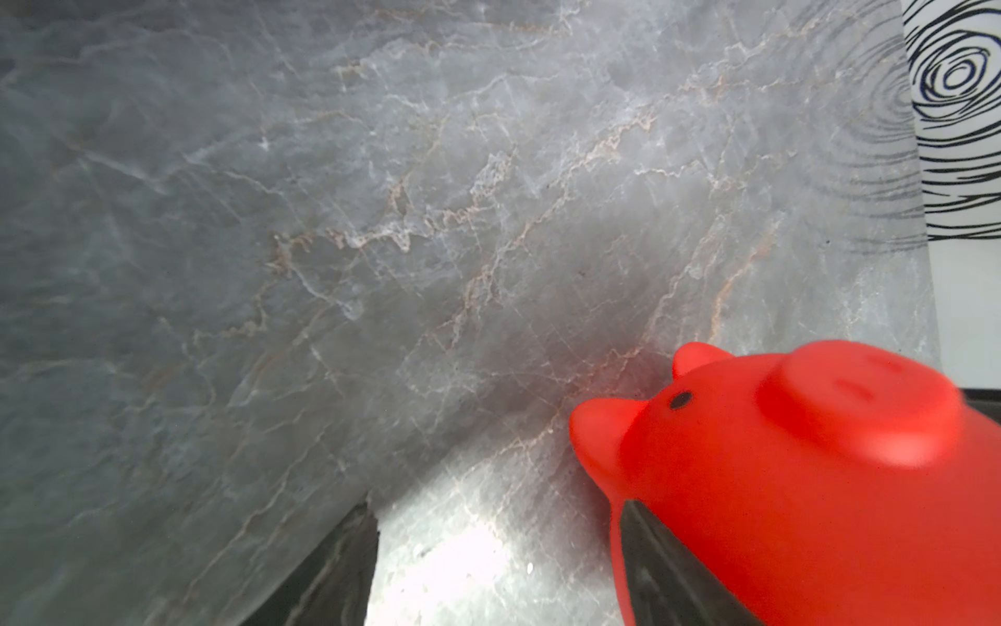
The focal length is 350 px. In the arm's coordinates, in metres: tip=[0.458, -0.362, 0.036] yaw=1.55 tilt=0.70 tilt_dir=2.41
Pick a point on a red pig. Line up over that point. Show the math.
Red pig: at (811, 466)
Where the gripper would land: (461, 481)
Offset right in the image ≈ 0.050 m
Offset up in the image ≈ 0.019 m
Image right, in the arm's axes = (cos(yaw), sin(yaw)) = (cos(1.55), sin(1.55)) = (0.021, 1.000)
Image up, in the arm's axes = (-sin(yaw), cos(yaw)) = (-1.000, 0.021)
Move = offset right × image right + offset up × image up = 0.050 × (0.021, 1.000) + 0.019 × (-1.000, 0.021) = (-0.018, 0.050) m
Goal = tip + move = (0.458, -0.362) + (-0.018, 0.050) = (0.440, -0.312) m
Length of the move = √((-0.018)² + 0.050²) = 0.053 m
Lined up before the move (within 0.02 m)? 0.053 ≥ 0.02, so no
